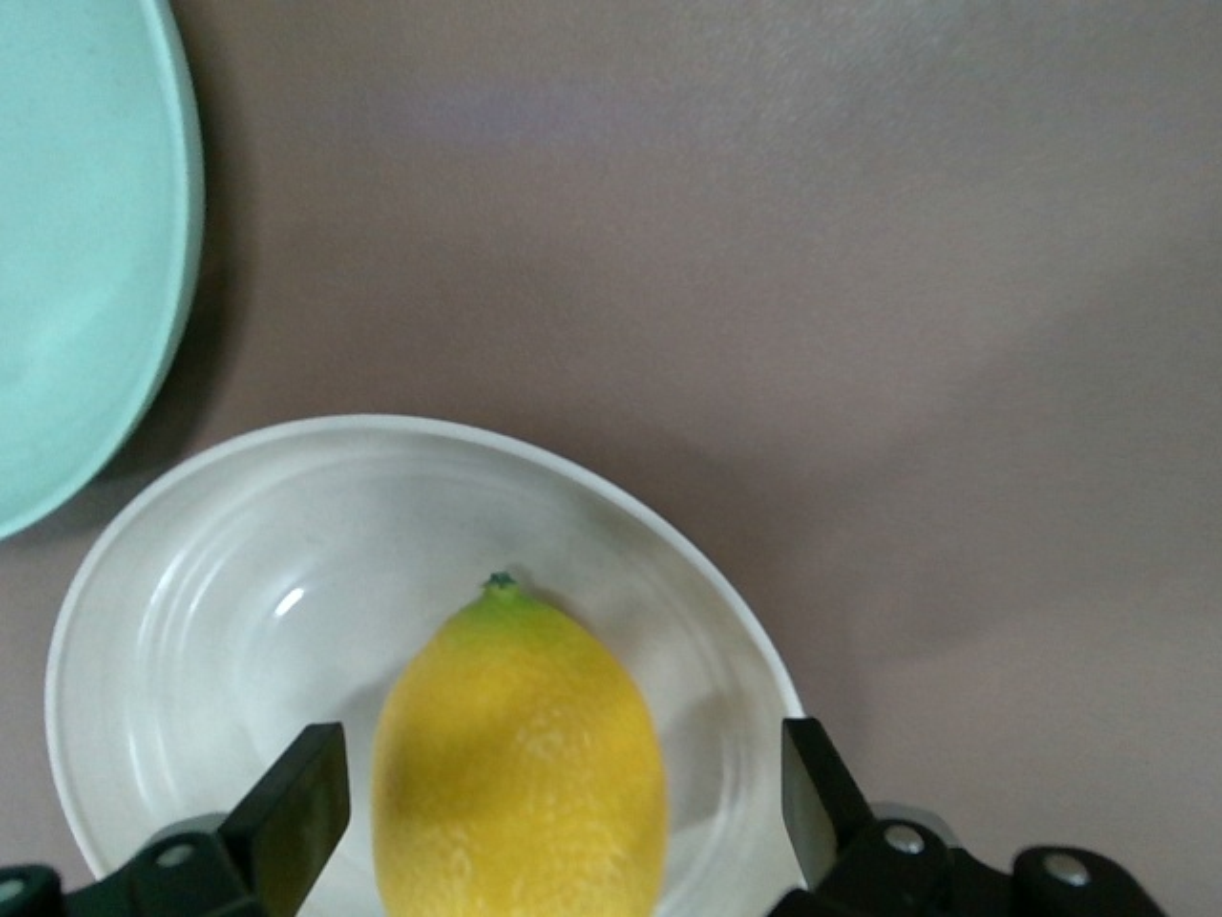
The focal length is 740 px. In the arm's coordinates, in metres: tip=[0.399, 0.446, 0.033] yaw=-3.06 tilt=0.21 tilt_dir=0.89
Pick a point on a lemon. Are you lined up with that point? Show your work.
Lemon: at (520, 755)
Spot straight below the gripper: (567, 730)
Error right in the image ≈ -0.003 m
Error up in the image ≈ 0.013 m, after correcting for the viewing angle (in raw pixels, the point is below the landing spot)
Image right, in the arm's axes = (cos(yaw), sin(yaw)) = (cos(-3.06), sin(-3.06)) = (-0.997, -0.082)
Image up, in the arm's axes = (-sin(yaw), cos(yaw)) = (0.082, -0.997)
Move = error right × image right + error up × image up = -0.003 × (-0.997, -0.082) + 0.013 × (0.082, -0.997) = (0.004, -0.013) m
Goal = tip + move = (0.399, 0.446) + (0.004, -0.013) = (0.403, 0.433) m
Distance to move = √(0.004² + (-0.013)²) = 0.014 m
Lined up (within 0.02 m)? 0.014 < 0.02, so yes
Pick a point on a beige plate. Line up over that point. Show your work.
Beige plate: at (193, 633)
Spot straight below the gripper: (567, 730)
Error right in the image ≈ -0.099 m
Error up in the image ≈ 0.011 m
Image right, in the arm's axes = (cos(yaw), sin(yaw)) = (cos(-3.06), sin(-3.06)) = (-0.997, -0.082)
Image up, in the arm's axes = (-sin(yaw), cos(yaw)) = (0.082, -0.997)
Move = error right × image right + error up × image up = -0.099 × (-0.997, -0.082) + 0.011 × (0.082, -0.997) = (0.100, -0.003) m
Goal = tip + move = (0.399, 0.446) + (0.100, -0.003) = (0.499, 0.443) m
Distance to move = √(0.100² + (-0.003)²) = 0.100 m
Lined up before the move (within 0.02 m)? 0.100 ≥ 0.02, so no
